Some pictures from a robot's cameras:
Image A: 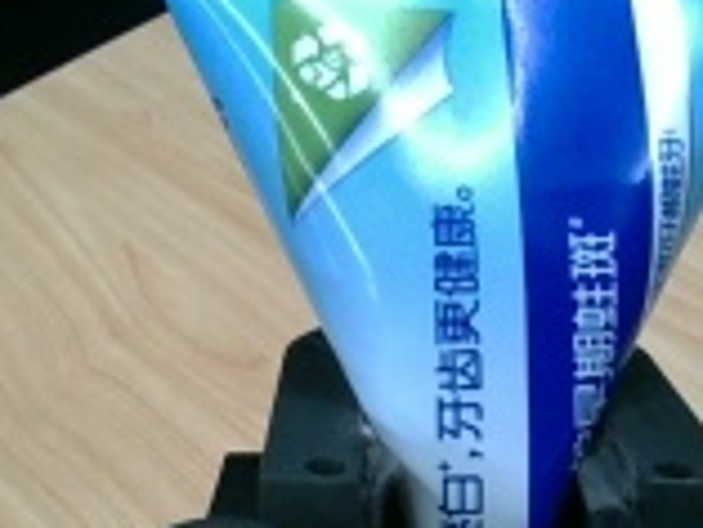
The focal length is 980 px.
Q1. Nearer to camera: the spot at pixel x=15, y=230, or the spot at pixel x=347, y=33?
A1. Comparing how far the spot at pixel x=15, y=230 and the spot at pixel x=347, y=33 are from the camera, the nearer is the spot at pixel x=347, y=33.

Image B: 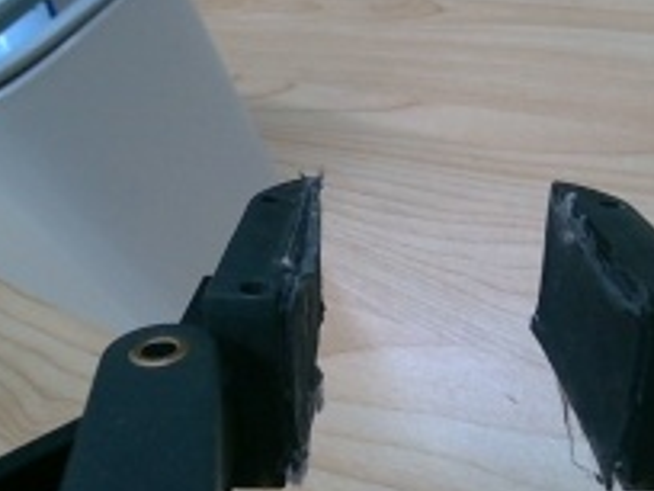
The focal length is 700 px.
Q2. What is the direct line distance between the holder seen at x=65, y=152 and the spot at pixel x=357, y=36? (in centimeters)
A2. A straight line from the holder seen at x=65, y=152 to the spot at pixel x=357, y=36 would be 18.7 cm long.

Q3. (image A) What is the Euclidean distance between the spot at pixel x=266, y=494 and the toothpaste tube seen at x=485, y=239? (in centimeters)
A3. Measured in 3D, the distance from the spot at pixel x=266, y=494 to the toothpaste tube seen at x=485, y=239 is 2.6 cm.

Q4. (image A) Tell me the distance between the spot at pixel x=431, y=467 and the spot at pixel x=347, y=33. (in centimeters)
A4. Straight-line distance, the spot at pixel x=431, y=467 to the spot at pixel x=347, y=33: 3.5 cm.

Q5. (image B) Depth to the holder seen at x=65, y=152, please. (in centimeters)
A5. The holder seen at x=65, y=152 has a depth from the camera of 16.4 cm.

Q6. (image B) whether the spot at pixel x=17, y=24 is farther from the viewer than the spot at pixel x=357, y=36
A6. no

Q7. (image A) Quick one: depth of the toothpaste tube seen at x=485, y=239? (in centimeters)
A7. The toothpaste tube seen at x=485, y=239 appears at a camera distance of 7.7 cm.

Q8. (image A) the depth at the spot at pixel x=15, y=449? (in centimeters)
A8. Relative to the camera, the spot at pixel x=15, y=449 sits at a depth of 33.5 cm.

